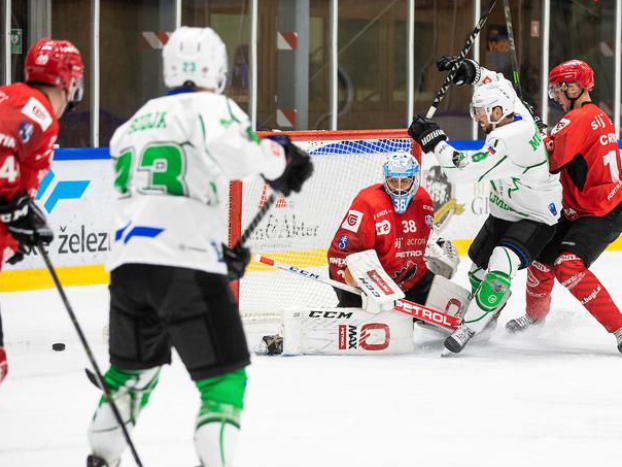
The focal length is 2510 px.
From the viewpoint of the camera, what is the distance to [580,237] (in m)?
10.5

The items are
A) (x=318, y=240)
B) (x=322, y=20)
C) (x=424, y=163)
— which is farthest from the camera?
(x=322, y=20)

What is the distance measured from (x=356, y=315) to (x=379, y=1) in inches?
418

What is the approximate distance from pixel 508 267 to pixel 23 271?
3948 mm

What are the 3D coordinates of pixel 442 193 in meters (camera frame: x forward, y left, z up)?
(16.57, -0.87, 0.26)

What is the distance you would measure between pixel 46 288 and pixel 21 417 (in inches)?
216

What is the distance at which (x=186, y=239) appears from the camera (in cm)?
568

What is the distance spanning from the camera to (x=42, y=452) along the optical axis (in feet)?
23.7

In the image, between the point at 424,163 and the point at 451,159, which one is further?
the point at 424,163

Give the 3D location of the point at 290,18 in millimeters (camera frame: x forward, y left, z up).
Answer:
(19564, 156, 1675)

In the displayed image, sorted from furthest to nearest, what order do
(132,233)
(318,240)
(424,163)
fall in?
(424,163), (318,240), (132,233)

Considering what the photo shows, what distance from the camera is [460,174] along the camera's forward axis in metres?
9.99

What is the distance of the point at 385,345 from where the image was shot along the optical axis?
10366 mm

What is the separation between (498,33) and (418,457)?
14696 millimetres

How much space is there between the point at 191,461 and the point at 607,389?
2.50 m

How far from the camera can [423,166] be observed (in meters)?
16.2

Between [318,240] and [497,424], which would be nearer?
[497,424]

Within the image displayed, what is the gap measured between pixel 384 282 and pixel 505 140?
30.0 inches

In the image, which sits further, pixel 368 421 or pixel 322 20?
pixel 322 20

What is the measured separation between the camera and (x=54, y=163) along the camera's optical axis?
13555 millimetres

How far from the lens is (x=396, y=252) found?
10623mm

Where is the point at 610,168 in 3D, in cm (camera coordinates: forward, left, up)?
(1057, -126, 27)

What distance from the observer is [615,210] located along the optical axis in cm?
1074
